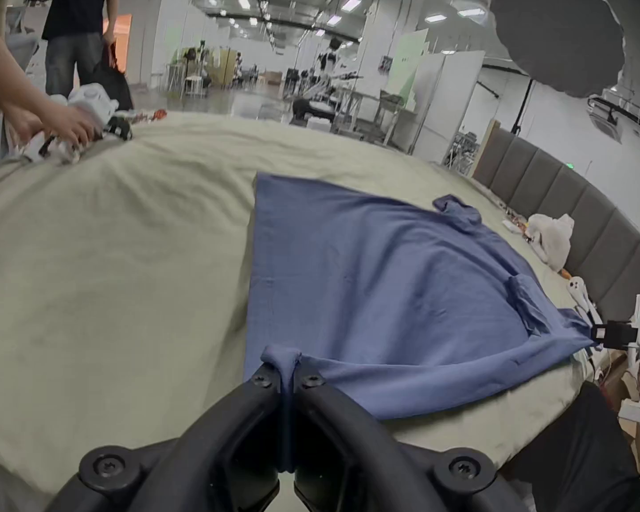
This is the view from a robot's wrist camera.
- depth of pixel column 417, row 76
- 3.290 m
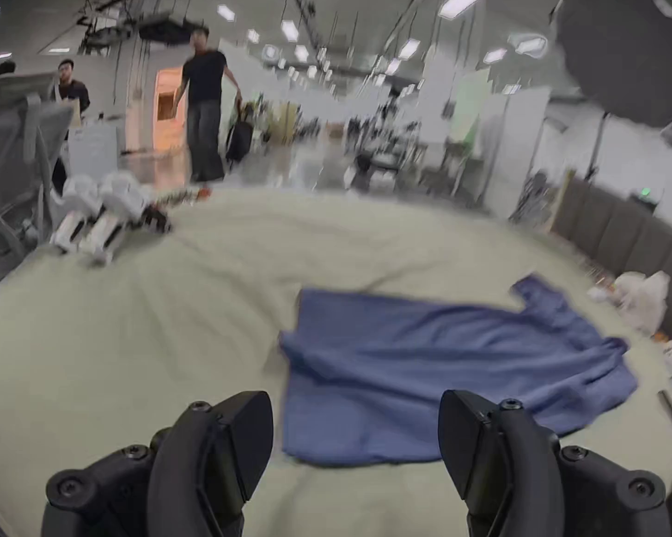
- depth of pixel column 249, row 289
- 0.410 m
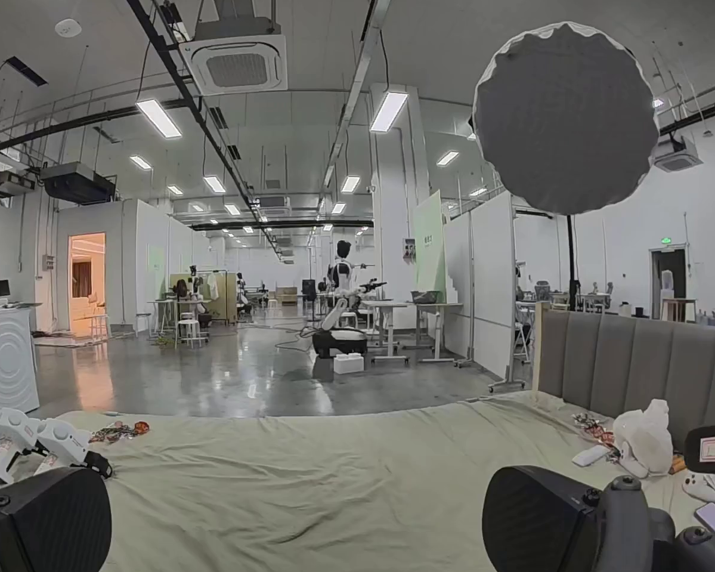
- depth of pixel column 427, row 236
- 4.569 m
